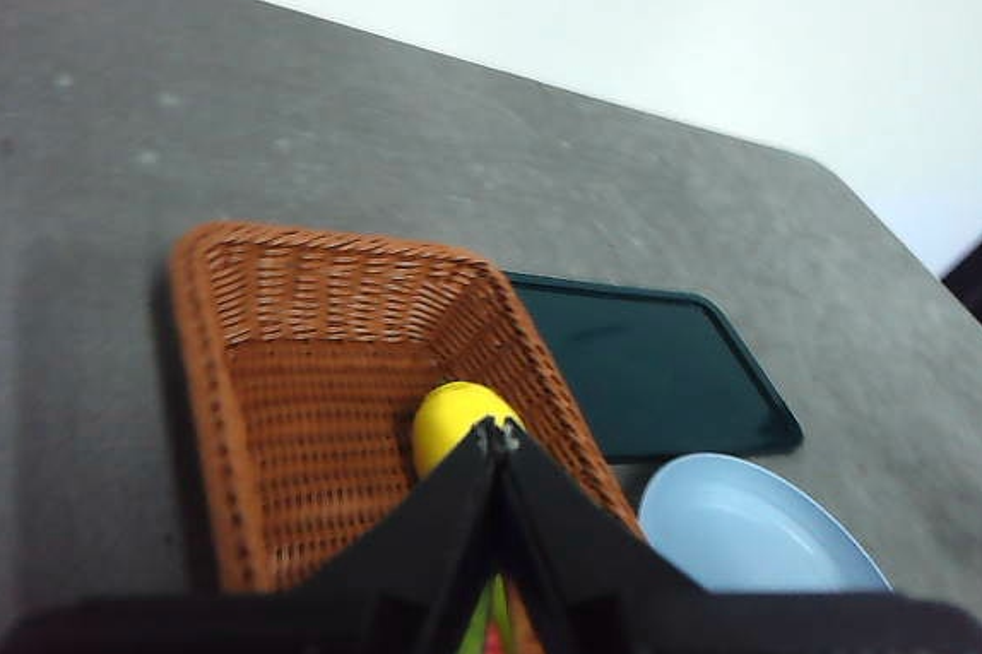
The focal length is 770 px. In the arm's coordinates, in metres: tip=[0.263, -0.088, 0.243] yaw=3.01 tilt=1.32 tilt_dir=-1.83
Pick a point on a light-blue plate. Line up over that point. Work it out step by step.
Light-blue plate: pixel (733, 524)
Where the gripper would land: below the image
Gap right in the image ≈ 0.273 m
Gap up in the image ≈ 0.221 m
Image right, in the arm's axes = (cos(yaw), sin(yaw)) = (cos(3.01), sin(3.01)) = (-0.991, 0.131)
Image up, in the arm's axes = (-sin(yaw), cos(yaw)) = (-0.131, -0.991)
Move = gap right × image right + gap up × image up = 0.273 × (-0.991, 0.131) + 0.221 × (-0.131, -0.991) = (-0.299, -0.183) m
Target = tip + move = (0.263, -0.088) + (-0.299, -0.183) = (-0.036, -0.271) m
Distance to move = √((-0.299)² + (-0.183)²) = 0.351 m
Lined up to begin with (within 0.02 m)? 0.351 ≥ 0.02, so no
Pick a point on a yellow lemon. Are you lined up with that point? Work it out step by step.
Yellow lemon: pixel (455, 406)
Where the gripper would land: below the image
Gap right in the image ≈ 0.054 m
Gap up in the image ≈ 0.177 m
Image right, in the arm's axes = (cos(yaw), sin(yaw)) = (cos(3.01), sin(3.01)) = (-0.991, 0.131)
Image up, in the arm's axes = (-sin(yaw), cos(yaw)) = (-0.131, -0.991)
Move = gap right × image right + gap up × image up = 0.054 × (-0.991, 0.131) + 0.177 × (-0.131, -0.991) = (-0.077, -0.168) m
Target = tip + move = (0.263, -0.088) + (-0.077, -0.168) = (0.186, -0.256) m
Distance to move = √((-0.077)² + (-0.168)²) = 0.185 m
Lined up (within 0.02 m)? 0.185 ≥ 0.02, so no
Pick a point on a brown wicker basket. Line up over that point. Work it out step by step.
Brown wicker basket: pixel (319, 336)
Where the gripper would land: below the image
Gap right in the image ≈ -0.012 m
Gap up in the image ≈ 0.246 m
Image right, in the arm's axes = (cos(yaw), sin(yaw)) = (cos(3.01), sin(3.01)) = (-0.991, 0.131)
Image up, in the arm's axes = (-sin(yaw), cos(yaw)) = (-0.131, -0.991)
Move = gap right × image right + gap up × image up = -0.012 × (-0.991, 0.131) + 0.246 × (-0.131, -0.991) = (-0.020, -0.245) m
Target = tip + move = (0.263, -0.088) + (-0.020, -0.245) = (0.243, -0.333) m
Distance to move = √((-0.020)² + (-0.245)²) = 0.246 m
Lined up to begin with (within 0.02 m)? 0.246 ≥ 0.02, so no
